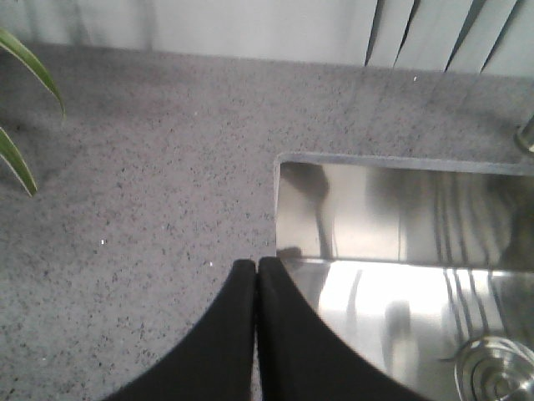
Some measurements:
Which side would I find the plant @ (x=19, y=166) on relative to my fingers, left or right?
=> left
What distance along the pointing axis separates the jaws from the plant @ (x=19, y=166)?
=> approximately 24.0 cm
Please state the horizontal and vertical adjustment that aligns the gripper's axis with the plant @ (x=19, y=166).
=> left by 20.3 cm / down by 4.6 cm
